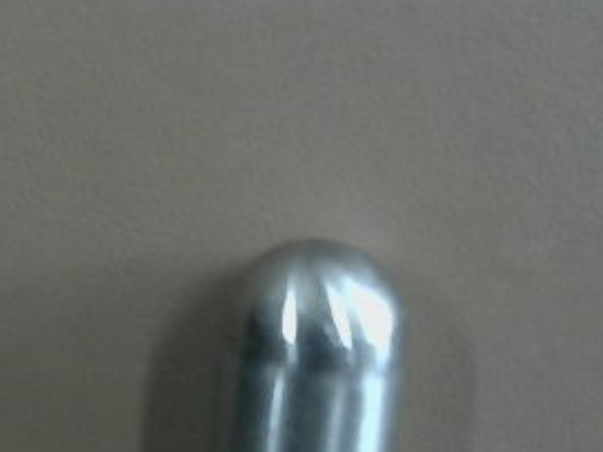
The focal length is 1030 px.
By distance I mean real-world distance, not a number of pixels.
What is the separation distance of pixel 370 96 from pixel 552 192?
0.096 ft

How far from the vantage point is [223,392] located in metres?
0.152

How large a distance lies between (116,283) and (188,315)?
0.011 metres

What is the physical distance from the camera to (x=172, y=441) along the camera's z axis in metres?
0.157

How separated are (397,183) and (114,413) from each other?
54mm

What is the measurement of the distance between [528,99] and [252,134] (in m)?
0.038

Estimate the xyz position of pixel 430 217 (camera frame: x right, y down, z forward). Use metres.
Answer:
(0.018, -0.001, 0.147)

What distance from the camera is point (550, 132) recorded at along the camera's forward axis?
144 mm

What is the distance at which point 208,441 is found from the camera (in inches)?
6.19

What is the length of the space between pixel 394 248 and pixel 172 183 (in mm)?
33

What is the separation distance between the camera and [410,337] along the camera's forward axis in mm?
153

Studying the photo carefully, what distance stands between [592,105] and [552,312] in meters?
0.031

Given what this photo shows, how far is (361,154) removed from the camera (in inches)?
5.66

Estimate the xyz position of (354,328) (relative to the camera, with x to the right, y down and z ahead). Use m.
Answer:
(0.007, 0.014, 0.144)

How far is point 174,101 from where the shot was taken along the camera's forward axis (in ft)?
0.461

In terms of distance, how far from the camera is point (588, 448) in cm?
16.0

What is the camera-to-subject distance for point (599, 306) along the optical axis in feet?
0.500

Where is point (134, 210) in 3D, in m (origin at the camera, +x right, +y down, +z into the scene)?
(-0.023, -0.002, 0.145)
